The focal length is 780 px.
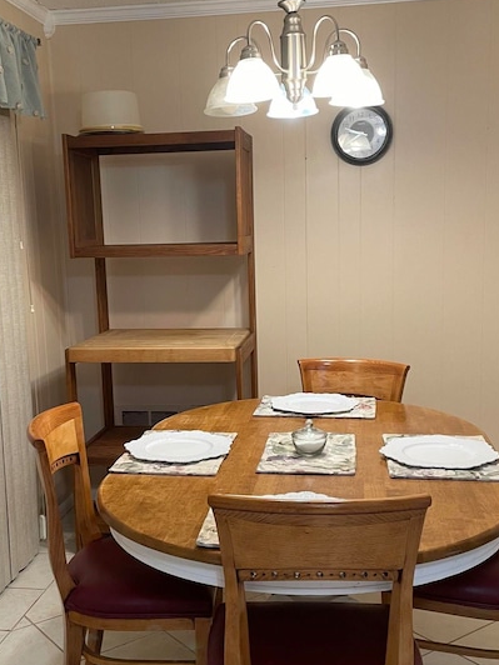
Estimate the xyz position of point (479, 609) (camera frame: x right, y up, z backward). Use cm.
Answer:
(61, -73, -206)

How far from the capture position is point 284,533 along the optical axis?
1.47m

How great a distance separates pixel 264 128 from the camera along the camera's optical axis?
3627 mm

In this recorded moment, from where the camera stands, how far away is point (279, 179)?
3652 millimetres

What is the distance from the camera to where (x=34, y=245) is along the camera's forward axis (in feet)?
11.5

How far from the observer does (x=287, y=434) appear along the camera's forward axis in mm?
2426

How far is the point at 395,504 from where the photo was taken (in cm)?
145

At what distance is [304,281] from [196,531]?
213 centimetres

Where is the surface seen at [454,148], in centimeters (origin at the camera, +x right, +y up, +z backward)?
(92, 83, -357)

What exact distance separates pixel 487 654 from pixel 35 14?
10.3ft

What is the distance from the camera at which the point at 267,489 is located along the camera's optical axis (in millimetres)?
1939

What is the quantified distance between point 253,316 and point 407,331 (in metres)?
0.73

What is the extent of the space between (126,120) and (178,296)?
2.88 feet

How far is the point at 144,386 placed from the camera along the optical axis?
3.83 meters

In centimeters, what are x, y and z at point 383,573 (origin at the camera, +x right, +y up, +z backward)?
(26, -47, -151)

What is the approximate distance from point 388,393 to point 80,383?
160 cm

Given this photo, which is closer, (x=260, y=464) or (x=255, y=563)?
(x=255, y=563)

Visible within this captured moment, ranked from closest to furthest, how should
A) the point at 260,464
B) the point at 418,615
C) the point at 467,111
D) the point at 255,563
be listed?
1. the point at 255,563
2. the point at 260,464
3. the point at 418,615
4. the point at 467,111

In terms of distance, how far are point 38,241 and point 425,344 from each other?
6.12 ft

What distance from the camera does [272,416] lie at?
8.73 ft

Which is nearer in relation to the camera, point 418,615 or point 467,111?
point 418,615

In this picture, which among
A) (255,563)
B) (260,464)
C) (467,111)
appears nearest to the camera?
(255,563)
